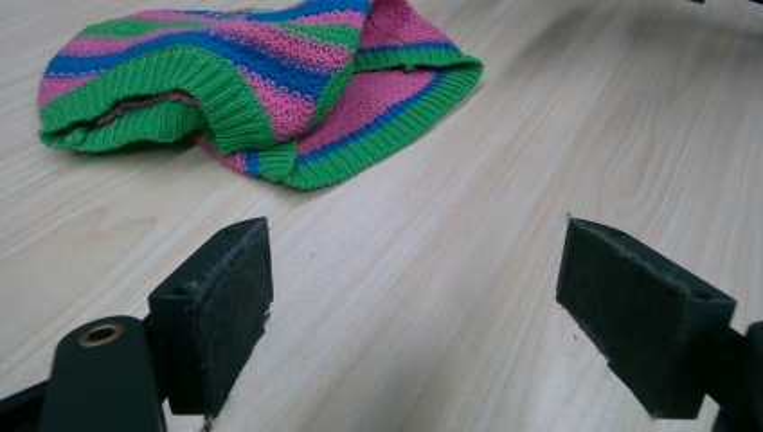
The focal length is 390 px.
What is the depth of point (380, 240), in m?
0.170
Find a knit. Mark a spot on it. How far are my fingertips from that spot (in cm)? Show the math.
Where the fingertips would meet: pixel (414, 242), depth: about 11.4 cm
Knit: pixel (306, 87), depth: about 18.3 cm
Forward = object depth - fingertip depth = 18.3 - 11.4 = 6.9 cm
Right of the fingertips: about -4.5 cm
Down from the fingertips: about -6.8 cm
Total distance = sqrt(forward^2 + right^2 + down^2) = sqrt(6.9^2 + (-4.5)^2 + (-6.8)^2) = 10.7 cm
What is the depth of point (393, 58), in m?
0.237
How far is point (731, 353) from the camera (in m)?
0.060
